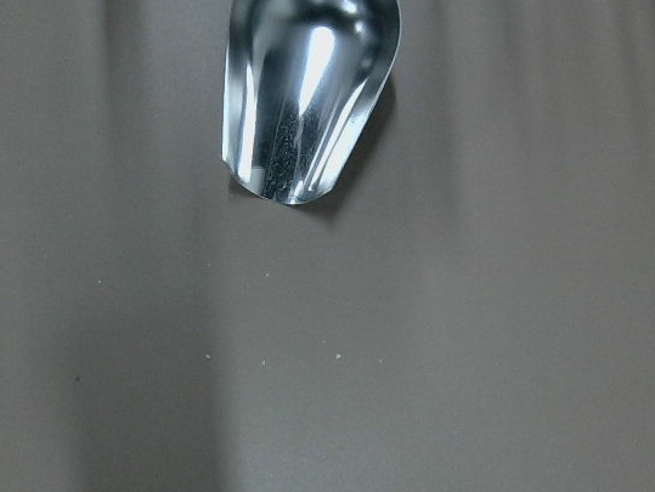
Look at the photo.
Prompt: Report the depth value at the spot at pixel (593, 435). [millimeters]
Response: About 349 millimeters

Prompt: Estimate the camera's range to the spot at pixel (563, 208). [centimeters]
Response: About 35.8 centimeters

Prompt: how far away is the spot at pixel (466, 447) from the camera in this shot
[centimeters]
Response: About 34.5 centimeters

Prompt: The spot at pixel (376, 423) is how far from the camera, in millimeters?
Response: About 344 millimeters

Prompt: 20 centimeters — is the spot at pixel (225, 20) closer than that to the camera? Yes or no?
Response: No

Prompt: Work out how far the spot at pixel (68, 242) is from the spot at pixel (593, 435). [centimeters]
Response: About 34.6 centimeters

